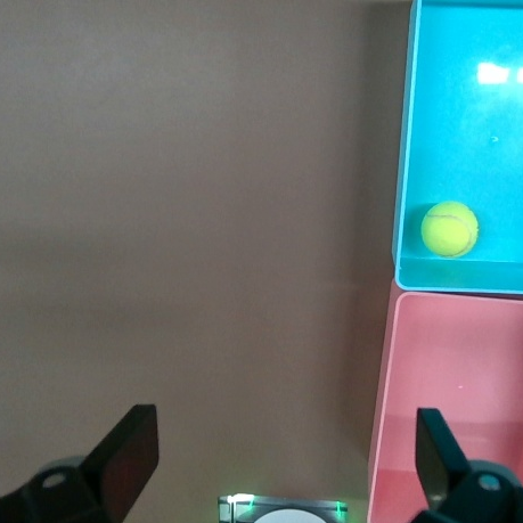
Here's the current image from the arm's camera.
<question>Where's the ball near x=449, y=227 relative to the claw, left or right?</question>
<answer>Right for the ball near x=449, y=227.</answer>
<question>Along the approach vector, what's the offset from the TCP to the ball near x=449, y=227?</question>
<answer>0.340 m from the fingertips.</answer>
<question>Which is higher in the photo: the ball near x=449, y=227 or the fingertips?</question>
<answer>The ball near x=449, y=227 is higher in the photo.</answer>
